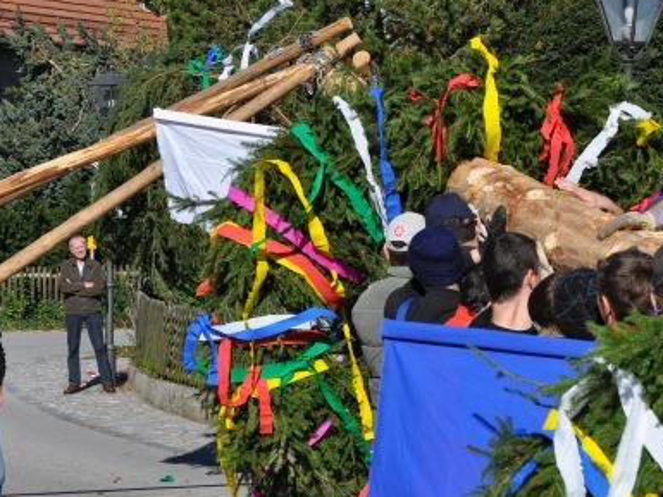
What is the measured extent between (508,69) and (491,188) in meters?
0.65

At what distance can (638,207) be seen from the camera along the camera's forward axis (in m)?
6.92

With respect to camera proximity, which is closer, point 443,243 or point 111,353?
point 443,243

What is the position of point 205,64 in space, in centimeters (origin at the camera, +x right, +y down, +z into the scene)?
(-79, -116, 1107)

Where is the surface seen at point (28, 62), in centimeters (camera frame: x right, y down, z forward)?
(-542, -333, 3134)

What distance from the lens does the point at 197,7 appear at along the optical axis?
102 ft

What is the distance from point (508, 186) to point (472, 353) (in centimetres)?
157

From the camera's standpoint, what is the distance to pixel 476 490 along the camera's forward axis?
460cm

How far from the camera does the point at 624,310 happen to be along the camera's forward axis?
4810 mm

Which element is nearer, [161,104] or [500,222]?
[500,222]

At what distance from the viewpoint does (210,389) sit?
6821mm

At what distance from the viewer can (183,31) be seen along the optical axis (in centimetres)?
3018

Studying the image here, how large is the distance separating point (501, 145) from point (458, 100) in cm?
26

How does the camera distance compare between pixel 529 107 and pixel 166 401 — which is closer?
pixel 529 107

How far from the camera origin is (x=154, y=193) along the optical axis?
12.0 metres

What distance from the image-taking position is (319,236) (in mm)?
6496

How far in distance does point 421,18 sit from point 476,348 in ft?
67.6

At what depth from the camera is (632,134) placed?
277 inches

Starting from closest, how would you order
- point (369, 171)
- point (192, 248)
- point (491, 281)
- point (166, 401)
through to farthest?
point (491, 281)
point (369, 171)
point (192, 248)
point (166, 401)

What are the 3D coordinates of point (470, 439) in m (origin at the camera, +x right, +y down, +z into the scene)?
(0.39, 0.54, 4.93)

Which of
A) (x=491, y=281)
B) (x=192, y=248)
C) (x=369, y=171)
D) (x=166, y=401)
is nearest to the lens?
(x=491, y=281)

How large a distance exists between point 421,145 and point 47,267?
81.5ft

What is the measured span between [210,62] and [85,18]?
25987 millimetres
